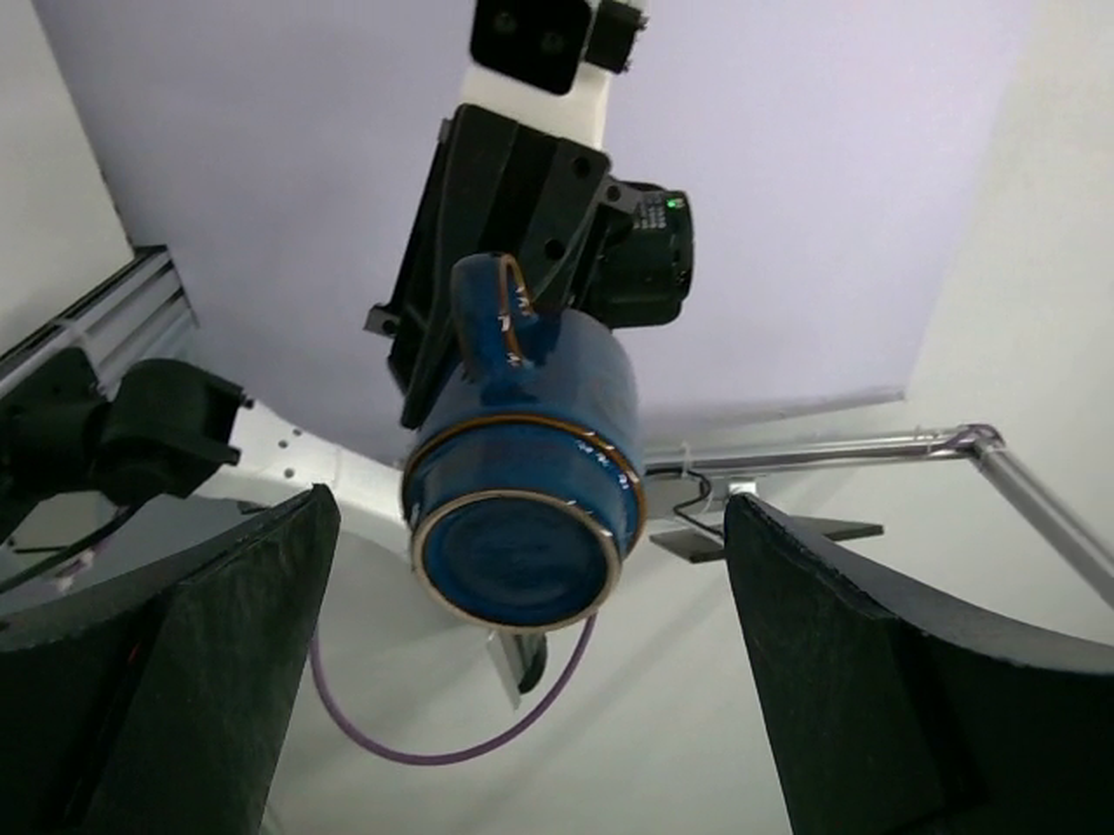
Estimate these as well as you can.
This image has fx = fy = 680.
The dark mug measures 6 cm across.
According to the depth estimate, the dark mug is 15 cm from the camera.
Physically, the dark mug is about 9 cm in length.
